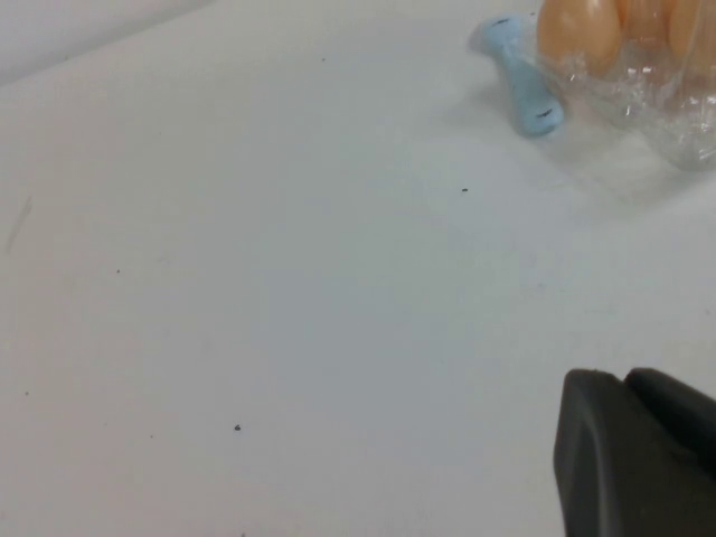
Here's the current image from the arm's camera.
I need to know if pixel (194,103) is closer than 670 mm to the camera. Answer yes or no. yes
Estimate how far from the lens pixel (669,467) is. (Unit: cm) 8.4 cm
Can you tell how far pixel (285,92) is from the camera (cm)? 46.3 cm
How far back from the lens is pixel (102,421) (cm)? 32.1 cm
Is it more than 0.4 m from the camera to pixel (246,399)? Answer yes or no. no
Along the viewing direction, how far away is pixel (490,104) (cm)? 39.6 cm
